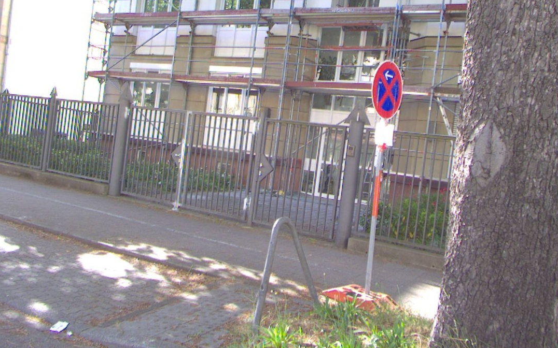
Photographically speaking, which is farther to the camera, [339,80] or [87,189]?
[339,80]

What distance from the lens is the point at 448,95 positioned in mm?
13002

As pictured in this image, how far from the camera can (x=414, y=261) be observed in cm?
780

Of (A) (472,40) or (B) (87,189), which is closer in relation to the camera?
(A) (472,40)

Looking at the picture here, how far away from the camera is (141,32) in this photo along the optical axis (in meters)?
19.3

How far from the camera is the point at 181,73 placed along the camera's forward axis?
17976mm

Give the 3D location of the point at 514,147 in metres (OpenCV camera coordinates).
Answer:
(1.46, -0.16, 3.15)

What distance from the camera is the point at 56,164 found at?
1288 centimetres

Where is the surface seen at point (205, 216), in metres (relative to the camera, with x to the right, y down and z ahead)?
(-1.46, 0.81, 10.20)

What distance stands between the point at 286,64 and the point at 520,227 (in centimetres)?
1193

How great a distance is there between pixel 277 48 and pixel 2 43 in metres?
14.9

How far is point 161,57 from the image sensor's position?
18455mm

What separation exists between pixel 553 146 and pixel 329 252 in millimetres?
5090

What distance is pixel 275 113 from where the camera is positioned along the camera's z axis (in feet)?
52.6

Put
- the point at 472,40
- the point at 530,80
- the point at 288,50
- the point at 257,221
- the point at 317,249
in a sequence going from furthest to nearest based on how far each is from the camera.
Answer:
the point at 288,50 → the point at 257,221 → the point at 317,249 → the point at 472,40 → the point at 530,80

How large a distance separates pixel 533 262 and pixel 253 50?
1282 centimetres

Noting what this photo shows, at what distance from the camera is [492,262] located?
322 cm

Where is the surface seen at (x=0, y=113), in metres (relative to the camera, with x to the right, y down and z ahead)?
(-7.29, -1.52, 13.47)

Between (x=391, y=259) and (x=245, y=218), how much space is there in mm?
2879

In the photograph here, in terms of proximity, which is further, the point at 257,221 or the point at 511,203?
the point at 257,221

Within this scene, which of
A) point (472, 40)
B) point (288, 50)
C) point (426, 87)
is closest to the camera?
point (472, 40)

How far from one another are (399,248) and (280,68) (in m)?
9.28

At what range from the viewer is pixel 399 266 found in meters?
7.64
